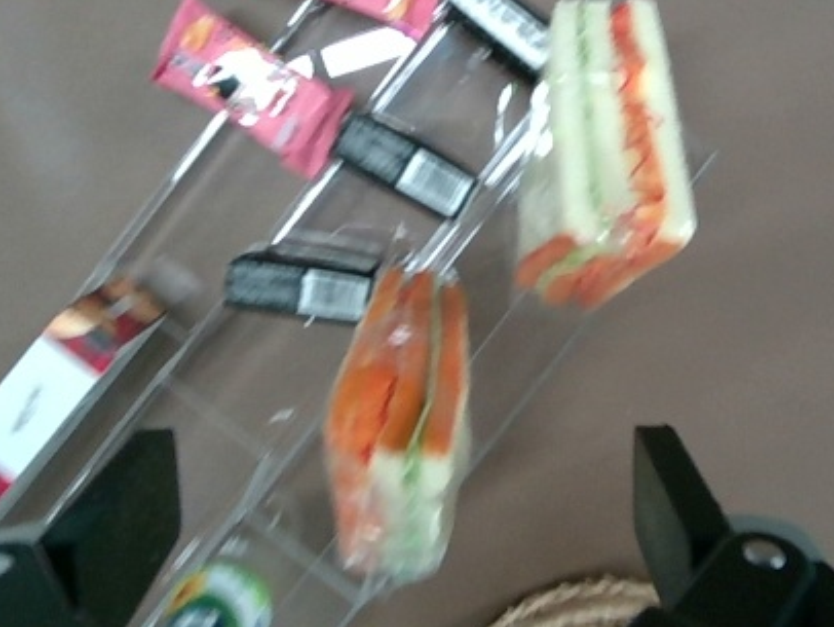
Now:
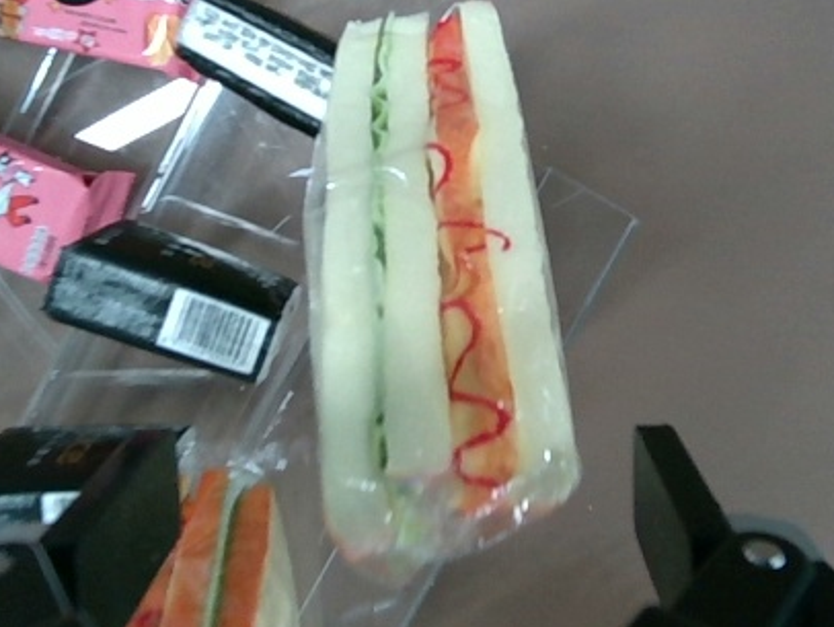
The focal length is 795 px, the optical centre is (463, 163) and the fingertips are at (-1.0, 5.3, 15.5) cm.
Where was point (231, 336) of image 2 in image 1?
[443, 190]
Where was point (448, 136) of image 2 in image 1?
[626, 66]
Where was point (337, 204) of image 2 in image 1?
[564, 89]
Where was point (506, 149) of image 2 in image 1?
[660, 76]
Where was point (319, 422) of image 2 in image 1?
[556, 190]
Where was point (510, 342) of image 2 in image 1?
[661, 166]
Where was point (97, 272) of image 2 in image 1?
[368, 134]
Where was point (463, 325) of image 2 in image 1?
[635, 155]
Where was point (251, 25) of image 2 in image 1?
out of view
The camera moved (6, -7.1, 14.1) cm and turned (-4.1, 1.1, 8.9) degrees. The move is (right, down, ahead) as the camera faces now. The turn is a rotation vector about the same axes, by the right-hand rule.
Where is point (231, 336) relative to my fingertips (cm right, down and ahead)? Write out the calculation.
In image 1: (443, 190)
Lens distortion: small
With the camera's turn undone = (443, 190) rotated by (4.1, -1.1, -8.9) degrees = (428, 137)
Parallax in y = 137 - 336 = -199 px
Pixels from centre = 137 - 163 = -26 px
Depth = (focal length * move down - pixels from centre * move ahead) / parallax = (795 * (-7.1) - (-26) * 14.1) / (-199) = (-5644.5 - (-366.6)) / (-199) = -5277.9 / (-199) = 26.5 cm
Right of the camera = (x - centre x) * depth / focal length = (231 - 463) * 26.5 / 795 = -7.7 cm
Down from the camera = (y - centre y) * depth / focal length = (336 - 163) * 26.5 / 795 = 5.8 cm
From the fingertips = (right, down, depth) - fingertips = (-7.7, 5.8, 26.5) - (-1.0, 5.3, 15.5) = (-6.7, 0.5, 11.0) cm
Is that point where the fingertips would close? no
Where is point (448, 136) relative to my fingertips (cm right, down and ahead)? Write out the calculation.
In image 1: (626, 66)
Lens distortion: small
With the camera's turn undone = (626, 66) rotated by (4.1, -1.1, -8.9) degrees = (591, -15)
Parallax in y = -15 - 136 = -151 px
Pixels from centre = -15 - 163 = -178 px
Depth = (focal length * move down - pixels from centre * move ahead) / parallax = (795 * (-7.1) - (-178) * 14.1) / (-151) = (-5644.5 - (-2509.8)) / (-151) = -3134.7 / (-151) = 20.8 cm
Right of the camera = (x - centre x) * depth / focal length = (448 - 463) * 20.8 / 795 = -0.4 cm
Down from the camera = (y - centre y) * depth / focal length = (136 - 163) * 20.8 / 795 = -0.7 cm
From the fingertips = (right, down, depth) - fingertips = (-0.4, -0.7, 20.8) - (-1.0, 5.3, 15.5) = (0.6, -6.0, 5.3) cm
Is that point where the fingertips would close? no
